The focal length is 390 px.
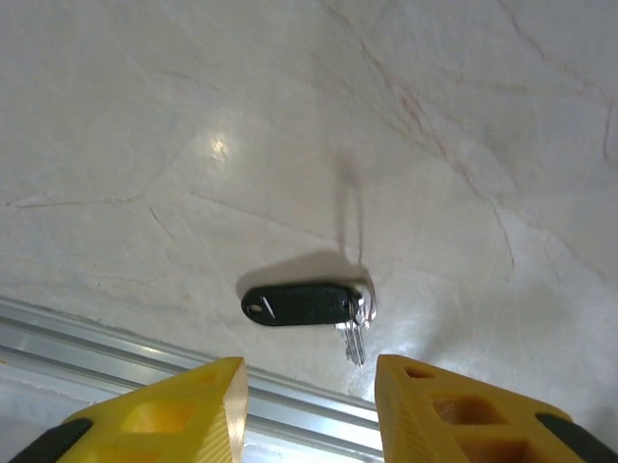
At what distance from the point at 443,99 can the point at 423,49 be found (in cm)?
1.4

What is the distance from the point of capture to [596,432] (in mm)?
186

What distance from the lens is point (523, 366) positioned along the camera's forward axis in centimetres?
16.3

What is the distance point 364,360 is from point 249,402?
0.08 m

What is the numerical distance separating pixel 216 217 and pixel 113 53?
5.7 centimetres

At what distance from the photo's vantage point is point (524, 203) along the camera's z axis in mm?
116

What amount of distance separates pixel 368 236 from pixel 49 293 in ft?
0.49

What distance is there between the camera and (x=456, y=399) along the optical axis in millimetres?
72

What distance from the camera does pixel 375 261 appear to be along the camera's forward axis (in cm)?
13.7

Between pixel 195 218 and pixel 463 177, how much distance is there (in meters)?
0.09

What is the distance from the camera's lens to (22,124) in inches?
4.74

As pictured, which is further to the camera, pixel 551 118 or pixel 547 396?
pixel 547 396

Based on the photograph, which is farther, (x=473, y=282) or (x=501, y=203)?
(x=473, y=282)

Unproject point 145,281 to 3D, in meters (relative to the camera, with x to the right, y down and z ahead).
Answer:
(-0.069, 0.021, 0.159)

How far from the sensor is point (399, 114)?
104mm

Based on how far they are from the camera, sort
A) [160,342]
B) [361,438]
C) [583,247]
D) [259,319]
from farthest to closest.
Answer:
[361,438]
[160,342]
[259,319]
[583,247]

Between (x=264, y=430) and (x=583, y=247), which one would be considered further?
(x=264, y=430)

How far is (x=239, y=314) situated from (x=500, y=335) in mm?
107

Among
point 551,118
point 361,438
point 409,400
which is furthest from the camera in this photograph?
point 361,438

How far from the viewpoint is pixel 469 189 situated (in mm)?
115

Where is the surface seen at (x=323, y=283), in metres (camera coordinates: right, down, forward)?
(0.005, 0.020, 0.147)

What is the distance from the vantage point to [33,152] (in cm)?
12.7

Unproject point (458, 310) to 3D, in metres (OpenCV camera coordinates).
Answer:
(0.057, 0.030, 0.147)
